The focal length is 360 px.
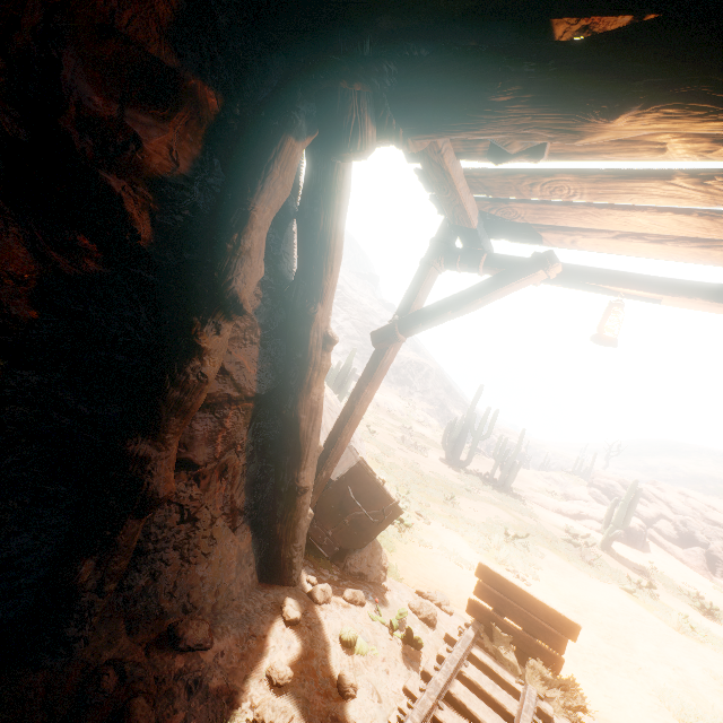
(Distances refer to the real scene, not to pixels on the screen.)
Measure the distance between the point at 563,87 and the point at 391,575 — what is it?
5.81 meters

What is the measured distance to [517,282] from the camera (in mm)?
3764

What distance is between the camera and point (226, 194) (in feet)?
7.37

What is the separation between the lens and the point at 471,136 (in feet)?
6.84

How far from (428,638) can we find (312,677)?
1920 millimetres

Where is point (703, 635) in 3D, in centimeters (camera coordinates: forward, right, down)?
(969, 916, 734)

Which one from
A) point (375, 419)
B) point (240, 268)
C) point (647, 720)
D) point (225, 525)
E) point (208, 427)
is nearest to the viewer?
point (240, 268)

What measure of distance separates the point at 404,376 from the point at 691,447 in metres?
72.1

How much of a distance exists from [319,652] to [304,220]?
3631 millimetres

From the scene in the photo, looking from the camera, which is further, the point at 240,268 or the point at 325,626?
the point at 325,626

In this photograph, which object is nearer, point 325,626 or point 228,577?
point 228,577

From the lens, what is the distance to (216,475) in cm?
304

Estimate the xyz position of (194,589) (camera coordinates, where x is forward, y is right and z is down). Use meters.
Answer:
(2.96, -1.36, 1.86)

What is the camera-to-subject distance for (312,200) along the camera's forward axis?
2703mm

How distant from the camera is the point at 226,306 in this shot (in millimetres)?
2262

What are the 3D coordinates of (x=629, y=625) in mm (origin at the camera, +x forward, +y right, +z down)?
(8586, 6372, 6265)

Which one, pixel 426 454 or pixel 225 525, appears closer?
pixel 225 525

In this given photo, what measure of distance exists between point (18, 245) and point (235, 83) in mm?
1470

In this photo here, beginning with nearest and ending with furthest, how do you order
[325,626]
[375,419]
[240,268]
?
[240,268], [325,626], [375,419]

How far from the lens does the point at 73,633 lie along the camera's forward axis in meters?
2.17

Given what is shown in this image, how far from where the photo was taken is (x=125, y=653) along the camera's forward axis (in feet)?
7.87

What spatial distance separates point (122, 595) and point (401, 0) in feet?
13.2

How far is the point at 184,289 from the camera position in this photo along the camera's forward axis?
7.30 ft
